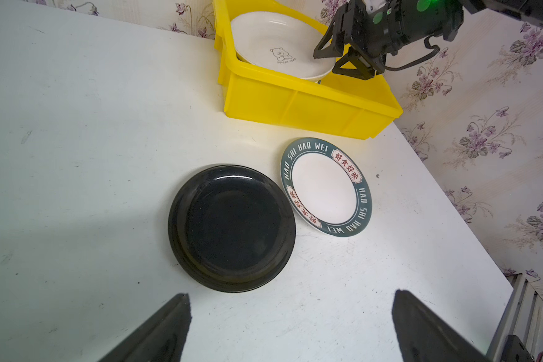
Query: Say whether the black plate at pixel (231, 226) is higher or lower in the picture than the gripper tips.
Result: In the picture, the black plate at pixel (231, 226) appears higher than the gripper tips.
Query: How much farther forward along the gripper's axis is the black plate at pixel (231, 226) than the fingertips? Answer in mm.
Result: For the fingertips to be even with the black plate at pixel (231, 226), the arm must advance 149 mm.
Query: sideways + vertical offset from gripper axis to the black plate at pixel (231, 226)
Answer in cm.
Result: To line the gripper up with the black plate at pixel (231, 226) in its own frame, it should move 7 cm left and 7 cm down.
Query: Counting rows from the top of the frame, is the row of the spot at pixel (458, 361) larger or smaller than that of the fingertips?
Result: The row number is larger for the spot at pixel (458, 361).
